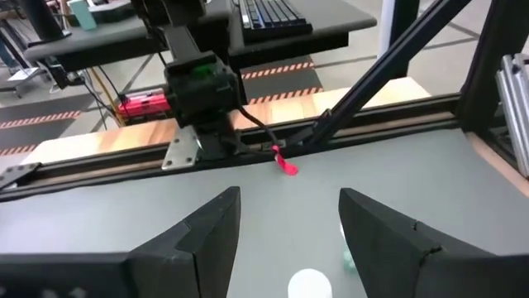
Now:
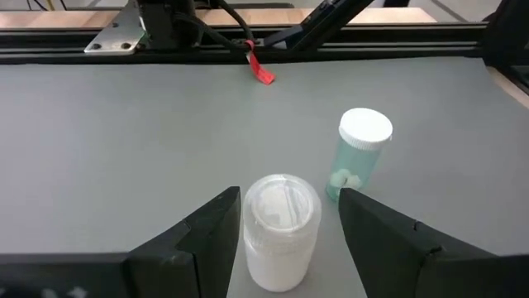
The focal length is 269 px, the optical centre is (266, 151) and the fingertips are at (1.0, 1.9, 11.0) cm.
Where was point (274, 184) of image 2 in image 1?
[299, 271]
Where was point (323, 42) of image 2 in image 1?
[333, 134]
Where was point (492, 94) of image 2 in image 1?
[469, 162]
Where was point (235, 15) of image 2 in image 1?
[259, 123]
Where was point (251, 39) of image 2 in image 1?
[276, 143]
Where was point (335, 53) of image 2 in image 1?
[342, 142]
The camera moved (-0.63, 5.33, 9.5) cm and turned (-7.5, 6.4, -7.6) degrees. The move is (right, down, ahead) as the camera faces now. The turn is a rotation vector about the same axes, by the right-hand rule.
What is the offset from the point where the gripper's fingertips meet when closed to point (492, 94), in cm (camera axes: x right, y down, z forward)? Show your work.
Same point in image 1: (469, 162)
Lens distortion: small
With the camera's turn undone = (469, 162) rotated by (7.5, -6.4, 7.6) degrees = (424, 150)
Shift in x = 424 − 492 = -68 px
Pixels from centre = 424 − 266 = 158 px
Depth = (focal length × move right − pixels from centre × move ahead) ÷ shift = (269 × (-0.63) − 158 × 9.5) ÷ (-68) = (-169.47 − 1501) ÷ (-68) = -1670.47 ÷ (-68) = 24.6 cm
Right of the camera ≈ 21.0 cm
Down from the camera ≈ -5.3 cm
From the fingertips = (right, down, depth) − fingertips = (21.0, -5.3, 24.6) − (1.0, 1.9, 11.0) = (20.0, -7.2, 13.6) cm
Between the fingers? no
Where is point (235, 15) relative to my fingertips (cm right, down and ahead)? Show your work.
Same point in image 1: (259, 123)
Lens distortion: small
With the camera's turn undone = (259, 123) rotated by (7.5, -6.4, 7.6) degrees = (235, 84)
Shift in y = 84 − 15 = 69 px
Pixels from centre = 84 − 151 = -67 px
Depth = (focal length × move down − pixels from centre × move ahead) ÷ shift = (269 × 5.33 − (-67) × 9.5) ÷ 69 = (1433.77 − (-636.5)) ÷ 69 = 2070.27 ÷ 69 = 30.0 cm
Right of the camera ≈ -3.6 cm
Down from the camera ≈ -15.3 cm
From the fingertips = (right, down, depth) − fingertips = (-3.6, -15.3, 30.0) − (1.0, 1.9, 11.0) = (-4.6, -17.2, 19.0) cm
Between the fingers? no
